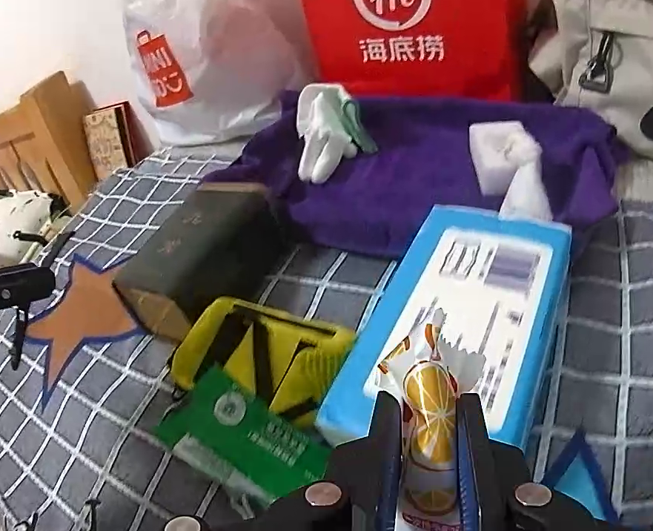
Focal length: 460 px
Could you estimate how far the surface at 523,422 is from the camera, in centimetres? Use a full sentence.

Looking through the camera, the surface at 523,422 is about 17.2 centimetres away.

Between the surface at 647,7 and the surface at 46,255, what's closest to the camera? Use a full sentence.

Between the surface at 647,7 and the surface at 46,255, the lens is nearest to the surface at 647,7.

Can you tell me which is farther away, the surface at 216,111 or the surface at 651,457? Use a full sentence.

In terms of distance to the camera, between the surface at 216,111 and the surface at 651,457 the larger belongs to the surface at 216,111.

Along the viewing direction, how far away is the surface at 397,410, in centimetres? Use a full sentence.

The surface at 397,410 lies at roughly 10.5 centimetres from the camera.

